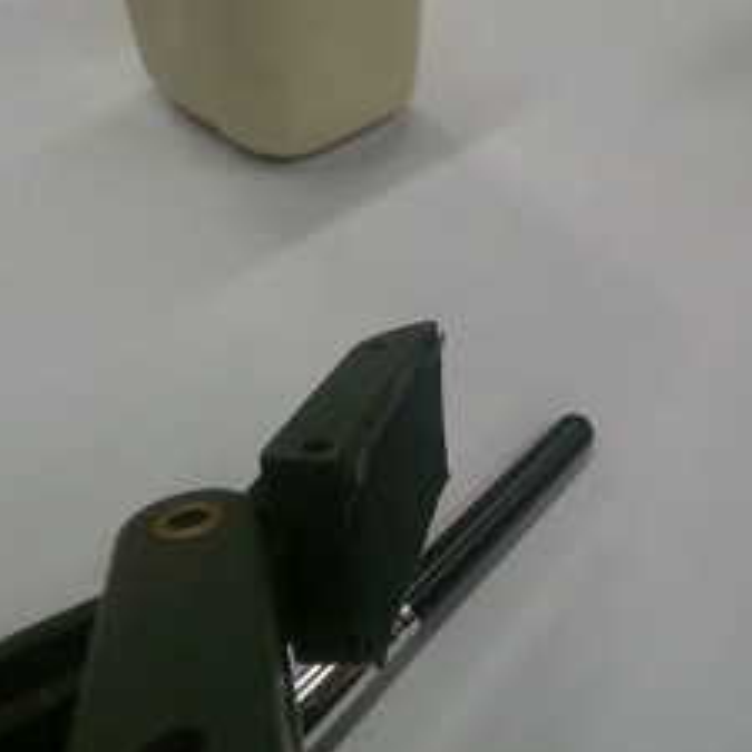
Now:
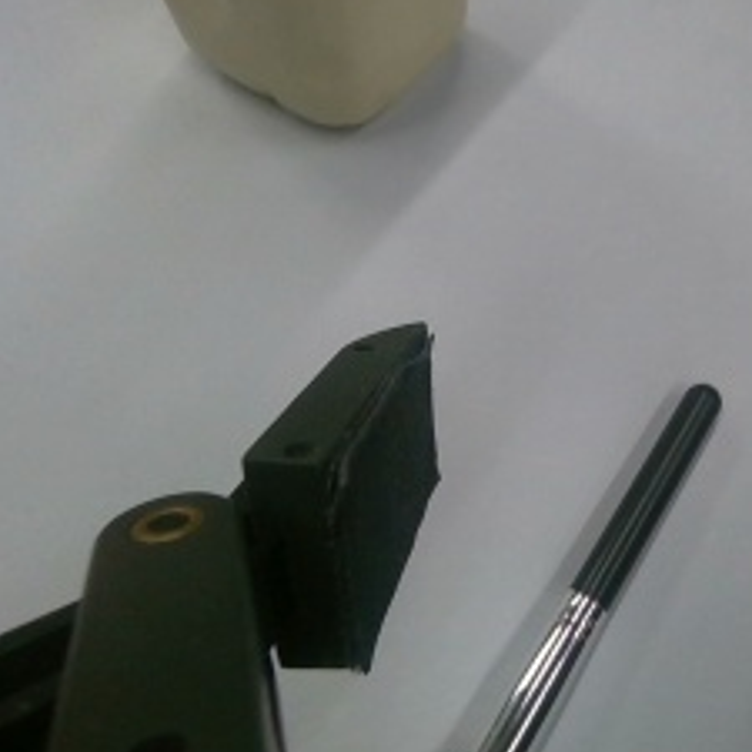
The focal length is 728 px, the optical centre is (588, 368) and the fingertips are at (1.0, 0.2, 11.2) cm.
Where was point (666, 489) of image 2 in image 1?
[513, 510]
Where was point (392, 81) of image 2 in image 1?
[327, 120]
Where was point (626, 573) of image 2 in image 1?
[449, 589]
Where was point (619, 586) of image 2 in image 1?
[440, 600]
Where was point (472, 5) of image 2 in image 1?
[420, 89]
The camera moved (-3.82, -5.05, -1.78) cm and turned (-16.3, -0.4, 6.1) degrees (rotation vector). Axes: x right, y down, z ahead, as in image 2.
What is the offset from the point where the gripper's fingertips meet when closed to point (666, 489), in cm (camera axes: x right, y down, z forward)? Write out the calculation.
Same point in image 1: (513, 510)
Lens distortion: small
Without the rotation = (513, 510) rotated by (16.3, 0.4, -6.1) degrees = (524, 308)
Disparity in y = 308 - 489 = -181 px
Pixels from centre = 308 - 368 = -60 px
Depth = (focal length · move down - pixels from centre · move ahead) / disparity = (728 · (-5.05) - (-60) · (-1.78)) / (-181) = (-3676.4 - 106.8) / (-181) = -3783.2 / (-181) = 20.9 cm
Right of the camera = (x - centre x) · depth / focal length = (666 - 588) · 20.9 / 728 = 2.2 cm
Down from the camera = (y - centre y) · depth / focal length = (489 - 368) · 20.9 / 728 = 3.5 cm
From the fingertips = (right, down, depth) - fingertips = (2.2, 3.5, 20.9) - (1.0, 0.2, 11.2) = (1.2, 3.3, 9.7) cm
Between the fingers? no
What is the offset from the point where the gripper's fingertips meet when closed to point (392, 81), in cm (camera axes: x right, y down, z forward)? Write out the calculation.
Same point in image 1: (327, 120)
Lens distortion: small
Without the rotation = (327, 120) rotated by (16.3, 0.4, -6.1) degrees = (254, -106)
Disparity in y = -106 - 81 = -187 px
Pixels from centre = -106 - 368 = -474 px
Depth = (focal length · move down - pixels from centre · move ahead) / disparity = (728 · (-5.05) - (-474) · (-1.78)) / (-187) = (-3676.4 - 843.72) / (-187) = -4520.12 / (-187) = 24.2 cm
Right of the camera = (x - centre x) · depth / focal length = (392 - 588) · 24.2 / 728 = -6.5 cm
Down from the camera = (y - centre y) · depth / focal length = (81 - 368) · 24.2 / 728 = -9.5 cm
From the fingertips = (right, down, depth) - fingertips = (-6.5, -9.5, 24.2) - (1.0, 0.2, 11.2) = (-7.5, -9.7, 13.0) cm
Between the fingers? no
